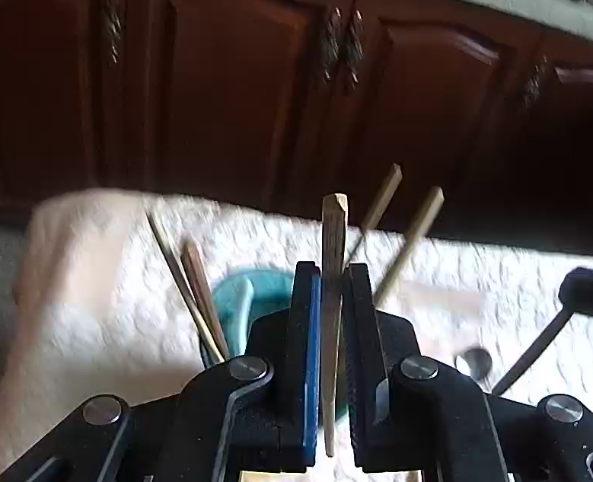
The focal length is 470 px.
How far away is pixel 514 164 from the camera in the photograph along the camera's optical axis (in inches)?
40.06

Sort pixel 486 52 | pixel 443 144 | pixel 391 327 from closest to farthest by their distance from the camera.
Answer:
pixel 391 327
pixel 486 52
pixel 443 144

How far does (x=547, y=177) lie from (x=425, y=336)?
30.91 inches

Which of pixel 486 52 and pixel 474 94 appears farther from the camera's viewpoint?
pixel 474 94

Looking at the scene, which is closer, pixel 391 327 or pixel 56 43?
pixel 391 327

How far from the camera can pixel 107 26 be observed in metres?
0.724

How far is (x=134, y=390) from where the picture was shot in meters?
0.390

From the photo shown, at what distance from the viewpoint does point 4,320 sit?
3.080 ft

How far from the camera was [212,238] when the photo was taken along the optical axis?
18.86 inches

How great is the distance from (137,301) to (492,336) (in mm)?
384

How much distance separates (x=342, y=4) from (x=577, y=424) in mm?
798

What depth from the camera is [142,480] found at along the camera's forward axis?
0.071 m

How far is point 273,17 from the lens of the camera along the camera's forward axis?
744 millimetres

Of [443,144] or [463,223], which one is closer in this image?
[443,144]

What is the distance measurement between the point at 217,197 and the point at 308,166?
8.59 inches

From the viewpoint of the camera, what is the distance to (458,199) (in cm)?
108.3

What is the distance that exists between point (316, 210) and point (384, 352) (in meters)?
0.990

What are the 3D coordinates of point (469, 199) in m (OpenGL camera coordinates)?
(0.419, 0.095, -1.085)

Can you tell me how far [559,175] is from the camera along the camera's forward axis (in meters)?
1.054

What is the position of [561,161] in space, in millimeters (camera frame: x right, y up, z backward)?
(657, 180, -1020)

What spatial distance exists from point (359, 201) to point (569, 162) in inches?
21.60

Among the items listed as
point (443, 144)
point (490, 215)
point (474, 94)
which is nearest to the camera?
point (474, 94)

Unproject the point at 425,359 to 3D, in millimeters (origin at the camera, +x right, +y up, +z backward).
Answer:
(24, -23, -86)
